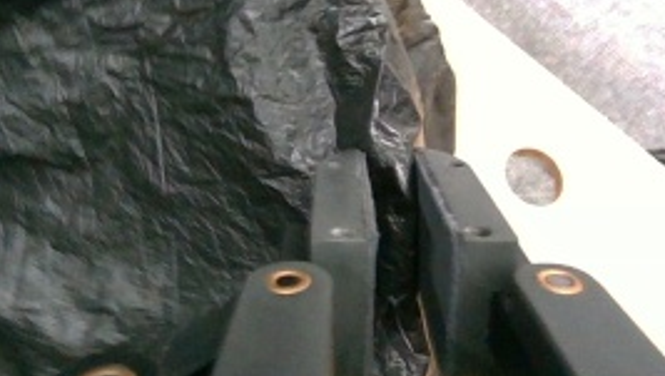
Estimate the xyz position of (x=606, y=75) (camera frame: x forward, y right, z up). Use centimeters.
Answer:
(122.7, 63.3, 26.0)

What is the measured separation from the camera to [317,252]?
79 millimetres

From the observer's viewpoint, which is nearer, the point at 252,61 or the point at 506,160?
the point at 252,61

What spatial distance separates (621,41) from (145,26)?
1.377 meters

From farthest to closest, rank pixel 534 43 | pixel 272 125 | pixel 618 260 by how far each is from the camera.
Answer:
pixel 534 43
pixel 618 260
pixel 272 125

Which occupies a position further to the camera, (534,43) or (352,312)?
(534,43)

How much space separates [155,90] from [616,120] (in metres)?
1.261

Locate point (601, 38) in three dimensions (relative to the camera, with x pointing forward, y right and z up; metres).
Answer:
(1.259, 0.640, 0.356)

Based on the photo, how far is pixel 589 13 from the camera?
50.24 inches

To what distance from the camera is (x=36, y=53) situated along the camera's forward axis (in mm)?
149

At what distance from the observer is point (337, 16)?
131 mm

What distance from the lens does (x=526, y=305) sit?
68mm

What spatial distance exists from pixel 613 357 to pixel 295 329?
0.035m

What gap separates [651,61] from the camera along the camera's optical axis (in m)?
1.258

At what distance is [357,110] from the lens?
125mm

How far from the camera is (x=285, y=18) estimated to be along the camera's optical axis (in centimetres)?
13.4

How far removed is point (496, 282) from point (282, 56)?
7.9cm

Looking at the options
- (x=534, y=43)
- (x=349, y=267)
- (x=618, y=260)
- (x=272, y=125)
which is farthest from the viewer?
(x=534, y=43)

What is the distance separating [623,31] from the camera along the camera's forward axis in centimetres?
127.4

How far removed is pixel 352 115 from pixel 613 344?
0.258ft

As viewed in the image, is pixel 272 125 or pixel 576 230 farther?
pixel 576 230

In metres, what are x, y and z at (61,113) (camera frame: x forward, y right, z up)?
(0.149, -0.075, 0.021)

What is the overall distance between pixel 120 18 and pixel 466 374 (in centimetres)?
12.5
